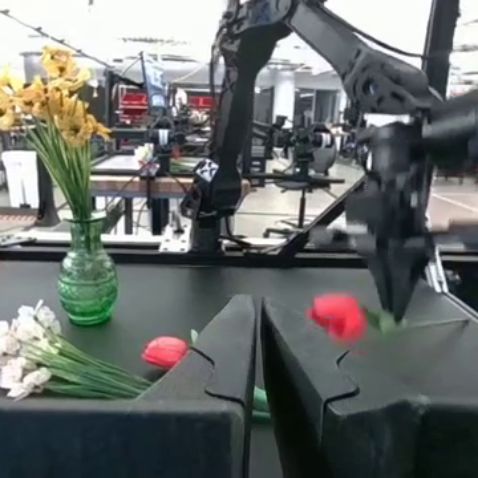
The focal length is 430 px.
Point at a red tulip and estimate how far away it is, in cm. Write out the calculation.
Pixel: (163, 352)
Edges: (160, 367), (170, 336)
Size in pixels = sqrt((170 - 160)^2 + (367 - 336)^2) = 33 px
True size: about 3.2 cm
Distance = focal length * true size / size in pixels = 430 * 3.2 / 33 = 41.7 cm
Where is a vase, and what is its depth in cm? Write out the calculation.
Pixel: (88, 284)
Edges: (88, 219), (88, 324)
Size in pixels = 324 - 219 = 105 px
True size: about 12.7 cm
Distance = focal length * true size / size in pixels = 430 * 12.7 / 105 = 52.0 cm
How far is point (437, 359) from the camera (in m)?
0.476
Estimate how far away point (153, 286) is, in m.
0.653
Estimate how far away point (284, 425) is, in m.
0.081
